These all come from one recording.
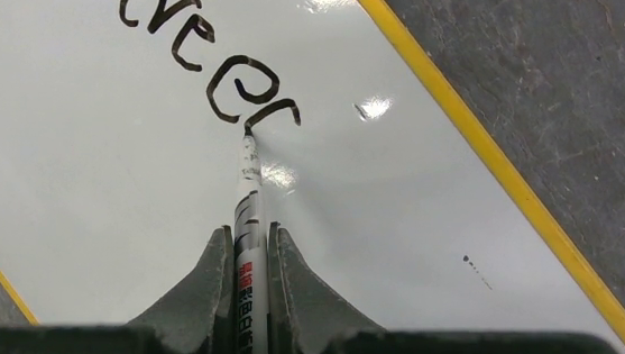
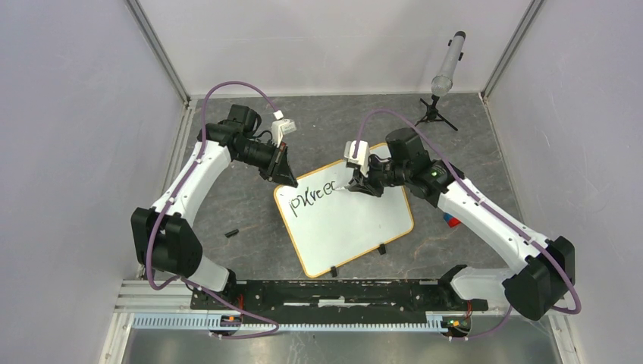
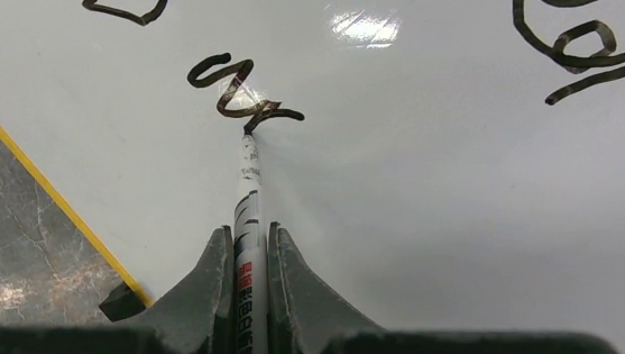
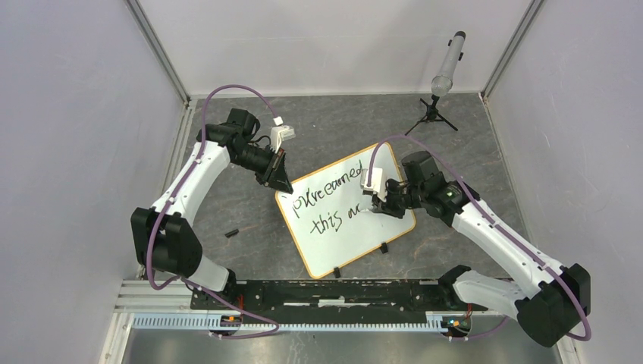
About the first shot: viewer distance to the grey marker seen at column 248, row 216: 13.5 cm
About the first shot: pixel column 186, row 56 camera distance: 18.8 cm
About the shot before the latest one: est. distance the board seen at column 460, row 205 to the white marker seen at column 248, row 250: 8.7 cm
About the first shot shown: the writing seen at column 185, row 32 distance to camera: 18.5 cm
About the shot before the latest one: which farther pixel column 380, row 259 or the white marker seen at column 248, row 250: pixel column 380, row 259
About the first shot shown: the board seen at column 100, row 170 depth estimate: 22.3 cm
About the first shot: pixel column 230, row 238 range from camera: 12.9 cm
